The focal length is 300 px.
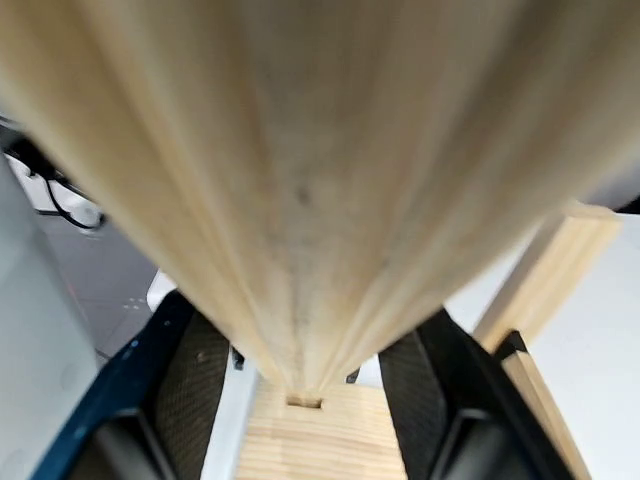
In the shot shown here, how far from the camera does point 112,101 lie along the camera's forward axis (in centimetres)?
4.1

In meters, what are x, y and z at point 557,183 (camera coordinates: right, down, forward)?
(0.039, -0.012, 0.048)

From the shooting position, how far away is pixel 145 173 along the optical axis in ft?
0.14

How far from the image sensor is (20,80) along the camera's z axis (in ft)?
0.14

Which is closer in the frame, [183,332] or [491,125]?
[491,125]

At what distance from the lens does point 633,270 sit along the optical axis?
49.7 cm

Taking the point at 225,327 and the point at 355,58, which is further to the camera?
the point at 225,327

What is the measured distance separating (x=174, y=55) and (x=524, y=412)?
0.241 feet

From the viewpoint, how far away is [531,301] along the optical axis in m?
0.15

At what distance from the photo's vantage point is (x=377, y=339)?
6.9 centimetres

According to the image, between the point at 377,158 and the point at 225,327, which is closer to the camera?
the point at 377,158

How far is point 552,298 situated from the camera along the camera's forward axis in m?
0.15

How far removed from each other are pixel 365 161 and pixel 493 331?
0.17 metres

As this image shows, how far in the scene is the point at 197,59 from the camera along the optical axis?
39 mm

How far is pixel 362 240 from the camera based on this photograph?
46 millimetres

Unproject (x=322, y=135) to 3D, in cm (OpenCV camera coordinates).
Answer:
(0.1, -1.6, 4.0)

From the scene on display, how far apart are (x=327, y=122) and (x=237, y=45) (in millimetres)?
14

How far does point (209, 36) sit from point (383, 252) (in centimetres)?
3.7

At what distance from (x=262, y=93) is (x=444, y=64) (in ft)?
0.07

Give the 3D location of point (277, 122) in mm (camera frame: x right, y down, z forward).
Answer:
(-5, -18, 40)

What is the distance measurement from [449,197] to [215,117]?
1.35 inches
